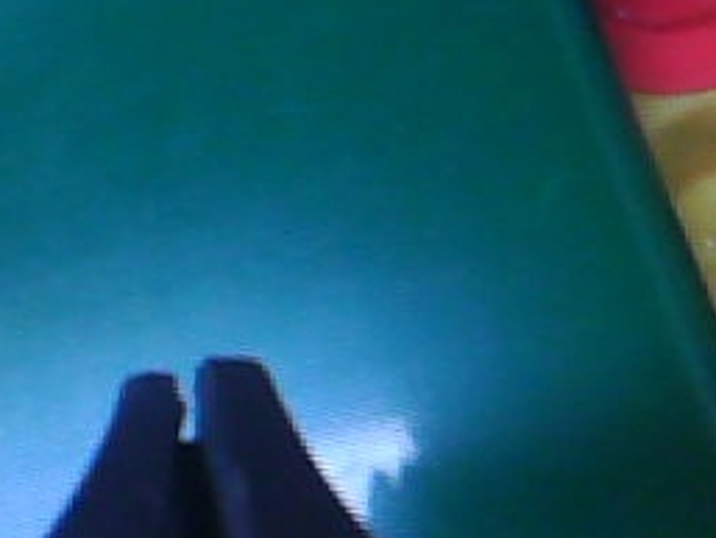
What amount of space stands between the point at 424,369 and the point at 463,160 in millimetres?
39

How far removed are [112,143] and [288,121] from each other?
0.035 metres

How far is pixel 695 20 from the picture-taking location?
0.316m

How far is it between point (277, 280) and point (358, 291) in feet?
0.049

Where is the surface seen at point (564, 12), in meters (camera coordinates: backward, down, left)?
(-0.261, -0.048, -0.039)

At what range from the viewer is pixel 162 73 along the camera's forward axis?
0.865 ft

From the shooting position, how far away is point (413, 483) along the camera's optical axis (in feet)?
0.814

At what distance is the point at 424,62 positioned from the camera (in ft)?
0.853

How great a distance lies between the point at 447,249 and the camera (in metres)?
0.254

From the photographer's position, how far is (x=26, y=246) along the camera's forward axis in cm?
26.0

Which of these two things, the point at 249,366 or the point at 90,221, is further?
the point at 90,221

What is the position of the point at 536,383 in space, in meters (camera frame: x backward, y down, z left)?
(-0.249, 0.019, -0.030)

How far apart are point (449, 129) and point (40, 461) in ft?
0.319

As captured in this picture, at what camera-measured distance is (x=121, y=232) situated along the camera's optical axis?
10.21 inches

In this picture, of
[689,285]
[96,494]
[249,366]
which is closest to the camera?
[96,494]

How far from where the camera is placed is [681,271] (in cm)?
25.2

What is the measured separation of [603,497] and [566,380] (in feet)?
0.065

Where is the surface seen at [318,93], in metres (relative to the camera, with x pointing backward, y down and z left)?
(-0.261, -0.033, 0.007)

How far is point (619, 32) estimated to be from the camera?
0.298m

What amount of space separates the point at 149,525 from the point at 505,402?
16.6 centimetres

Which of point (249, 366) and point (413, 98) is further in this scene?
point (413, 98)

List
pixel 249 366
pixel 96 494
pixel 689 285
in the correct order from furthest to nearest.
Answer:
pixel 689 285
pixel 249 366
pixel 96 494
